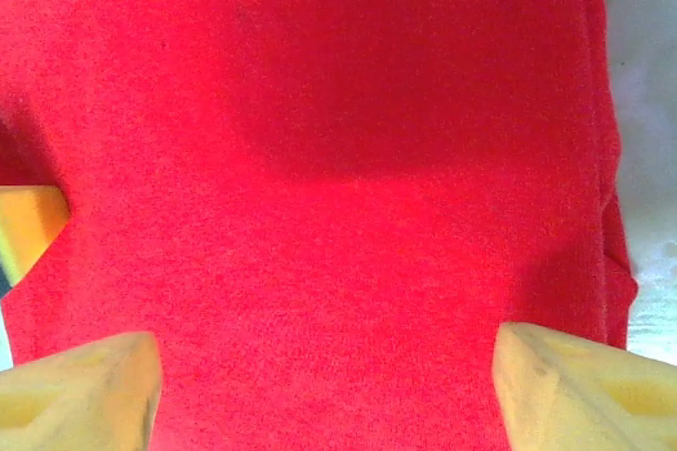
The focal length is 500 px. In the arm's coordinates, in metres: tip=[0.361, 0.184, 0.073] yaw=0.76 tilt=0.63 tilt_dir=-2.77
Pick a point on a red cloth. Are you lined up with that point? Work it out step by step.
Red cloth: at (303, 76)
Spot straight below the gripper: (434, 252)
Offset right in the image ≈ -0.038 m
Offset up in the image ≈ 0.047 m
Image right, in the arm's axes = (cos(yaw), sin(yaw)) = (cos(0.76), sin(0.76)) = (0.725, 0.689)
Image up, in the arm's axes = (-sin(yaw), cos(yaw)) = (-0.689, 0.725)
Move = offset right × image right + offset up × image up = -0.038 × (0.725, 0.689) + 0.047 × (-0.689, 0.725) = (-0.060, 0.008) m
Target = tip + move = (0.361, 0.184) + (-0.060, 0.008) = (0.301, 0.192) m
Distance to move = √((-0.060)² + 0.008²) = 0.061 m
Lined up (within 0.02 m)? 0.061 ≥ 0.02, so no
